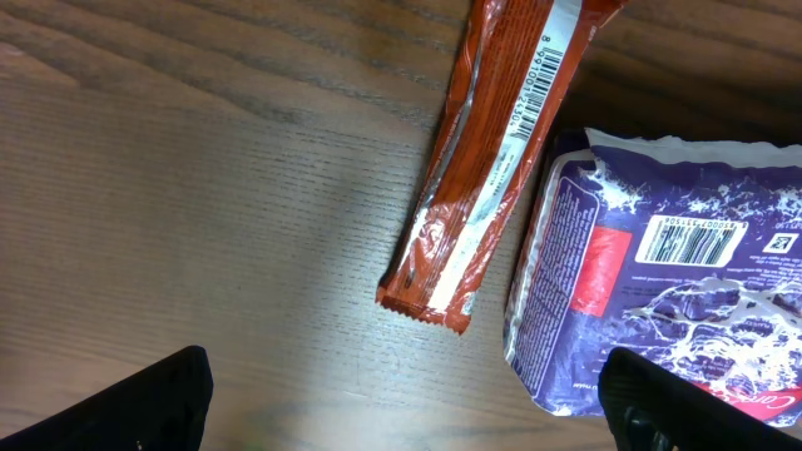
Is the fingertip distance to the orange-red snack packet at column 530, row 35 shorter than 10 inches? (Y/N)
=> Y.
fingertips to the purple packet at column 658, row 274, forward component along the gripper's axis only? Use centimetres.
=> 5.3 centimetres.
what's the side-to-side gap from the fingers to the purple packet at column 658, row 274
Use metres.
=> Right by 0.093 metres.
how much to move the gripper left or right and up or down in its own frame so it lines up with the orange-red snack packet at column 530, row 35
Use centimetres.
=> Right by 4.3 centimetres, up by 7.0 centimetres.
